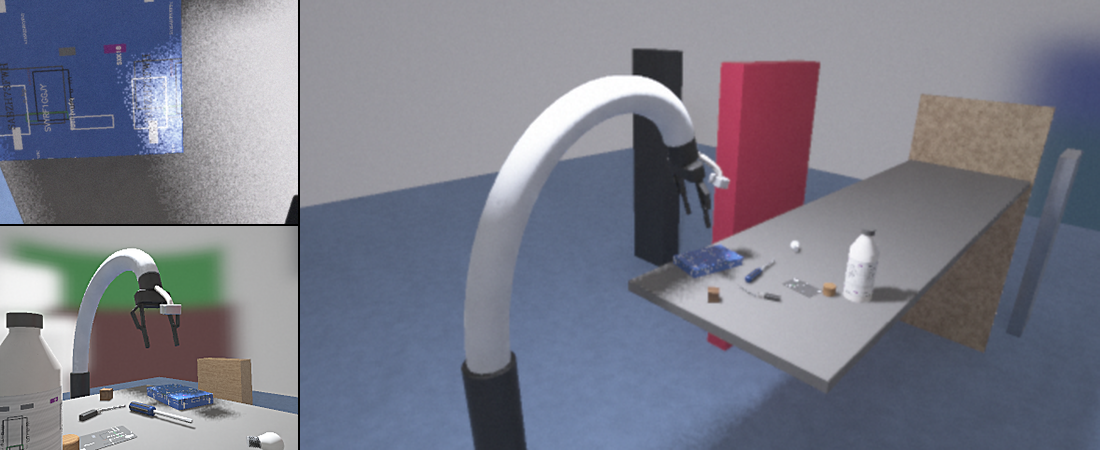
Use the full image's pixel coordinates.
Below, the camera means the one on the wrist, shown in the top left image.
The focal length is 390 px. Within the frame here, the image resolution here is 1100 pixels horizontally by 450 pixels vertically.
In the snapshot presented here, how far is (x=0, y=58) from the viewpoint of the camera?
0.620 feet

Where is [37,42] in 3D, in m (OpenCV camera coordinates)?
(-0.056, -0.035, 0.189)

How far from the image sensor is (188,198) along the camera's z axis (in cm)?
24.6

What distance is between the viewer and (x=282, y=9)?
219mm

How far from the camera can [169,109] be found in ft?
0.671

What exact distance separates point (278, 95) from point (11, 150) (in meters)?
0.152

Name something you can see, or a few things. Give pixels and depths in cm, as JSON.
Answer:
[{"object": "box", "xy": [79, 23], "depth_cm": 18.8}]

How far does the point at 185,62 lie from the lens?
22.2 cm

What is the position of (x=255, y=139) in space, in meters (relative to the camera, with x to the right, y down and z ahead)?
(0.061, 0.016, 0.239)

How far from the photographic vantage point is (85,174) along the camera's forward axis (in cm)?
23.6

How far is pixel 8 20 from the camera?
0.184m

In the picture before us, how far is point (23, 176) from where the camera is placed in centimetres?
23.3
